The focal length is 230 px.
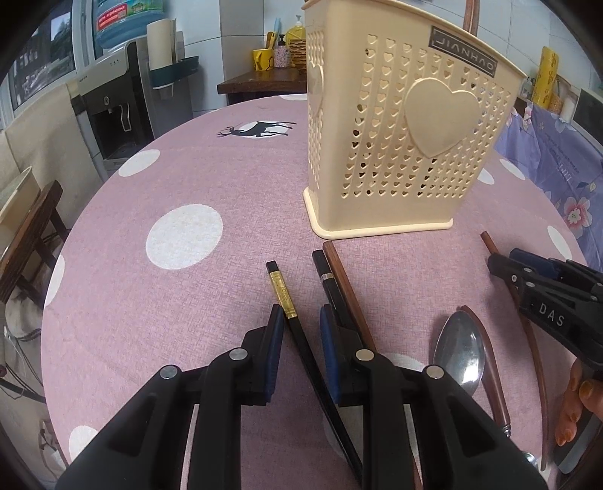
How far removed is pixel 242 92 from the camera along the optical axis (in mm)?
638

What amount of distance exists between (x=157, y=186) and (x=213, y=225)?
0.354ft

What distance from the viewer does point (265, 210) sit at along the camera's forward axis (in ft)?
0.60

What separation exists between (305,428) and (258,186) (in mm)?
191

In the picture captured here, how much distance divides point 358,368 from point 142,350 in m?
0.13

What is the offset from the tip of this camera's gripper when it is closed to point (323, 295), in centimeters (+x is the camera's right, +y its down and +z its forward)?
(1.3, -0.9, 0.9)

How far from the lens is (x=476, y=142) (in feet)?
0.35

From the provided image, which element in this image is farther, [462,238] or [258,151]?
[258,151]

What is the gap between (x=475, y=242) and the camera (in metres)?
0.17

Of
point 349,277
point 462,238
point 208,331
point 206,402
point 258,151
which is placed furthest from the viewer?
point 258,151

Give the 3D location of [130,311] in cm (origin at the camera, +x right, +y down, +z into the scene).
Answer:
(-11.9, 4.1, 12.4)

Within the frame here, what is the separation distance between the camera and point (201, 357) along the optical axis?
0.11 meters

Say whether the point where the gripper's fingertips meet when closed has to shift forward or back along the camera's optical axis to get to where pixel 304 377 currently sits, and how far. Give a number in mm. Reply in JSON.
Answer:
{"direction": "back", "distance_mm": 22}

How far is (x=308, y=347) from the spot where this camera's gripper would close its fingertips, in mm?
21

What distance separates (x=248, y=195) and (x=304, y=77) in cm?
66.8

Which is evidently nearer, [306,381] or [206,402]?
[206,402]

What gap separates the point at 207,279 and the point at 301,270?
0.06m

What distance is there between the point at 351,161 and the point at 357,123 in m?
0.02

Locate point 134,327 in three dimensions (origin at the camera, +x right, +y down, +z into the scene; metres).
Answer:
(-0.111, 0.049, 0.118)

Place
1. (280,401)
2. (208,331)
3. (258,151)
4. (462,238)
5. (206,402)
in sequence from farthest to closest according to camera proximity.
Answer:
(258,151)
(462,238)
(208,331)
(280,401)
(206,402)

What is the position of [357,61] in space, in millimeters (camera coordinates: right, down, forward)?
(23, -81, 71)

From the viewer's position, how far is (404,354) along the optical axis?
0.377 feet

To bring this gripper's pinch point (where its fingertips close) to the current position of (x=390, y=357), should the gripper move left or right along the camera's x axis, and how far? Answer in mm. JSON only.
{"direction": "right", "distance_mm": 50}

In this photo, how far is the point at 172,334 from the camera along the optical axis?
4.66 inches

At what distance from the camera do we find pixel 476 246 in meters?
0.17

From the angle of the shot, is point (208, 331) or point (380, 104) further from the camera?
point (208, 331)

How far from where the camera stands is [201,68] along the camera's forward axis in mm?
573
